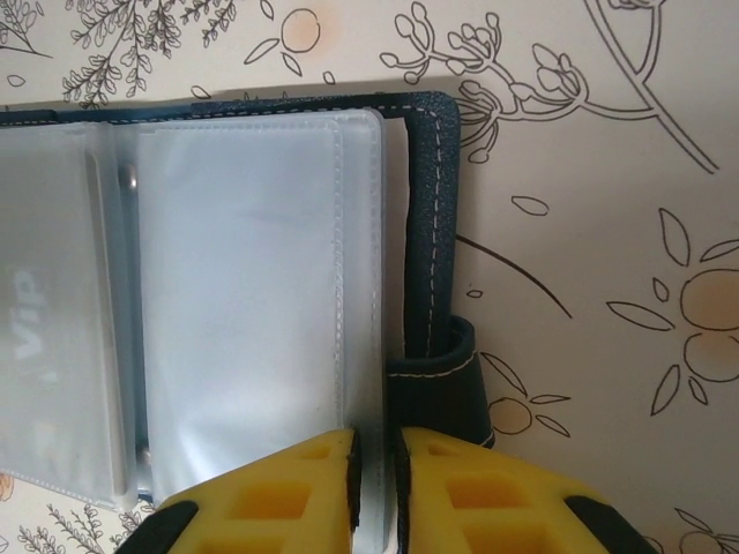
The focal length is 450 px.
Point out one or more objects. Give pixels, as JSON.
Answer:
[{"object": "clear sleeve", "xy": [243, 289]}]

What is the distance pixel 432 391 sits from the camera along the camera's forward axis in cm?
8.4

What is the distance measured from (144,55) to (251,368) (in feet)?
0.26

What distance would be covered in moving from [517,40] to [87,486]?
14.5 cm

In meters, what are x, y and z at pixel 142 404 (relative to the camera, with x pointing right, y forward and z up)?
(-0.058, 0.112, -0.032)

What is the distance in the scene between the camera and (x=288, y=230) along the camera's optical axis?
8.8 cm

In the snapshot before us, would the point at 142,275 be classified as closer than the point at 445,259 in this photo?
No

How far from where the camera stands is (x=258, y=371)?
0.10m

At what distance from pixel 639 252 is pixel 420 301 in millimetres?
39

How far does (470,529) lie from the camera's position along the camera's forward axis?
0.06 metres

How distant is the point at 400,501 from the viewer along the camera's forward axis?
0.09 m

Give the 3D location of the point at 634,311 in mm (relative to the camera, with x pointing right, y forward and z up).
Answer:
(47, 80, -6)

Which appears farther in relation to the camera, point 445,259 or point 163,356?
point 163,356

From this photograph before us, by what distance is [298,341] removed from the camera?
0.299ft

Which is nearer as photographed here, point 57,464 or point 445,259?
point 445,259

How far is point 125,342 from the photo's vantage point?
0.11 meters

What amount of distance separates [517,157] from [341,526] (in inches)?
2.68

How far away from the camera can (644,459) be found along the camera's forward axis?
0.271 feet
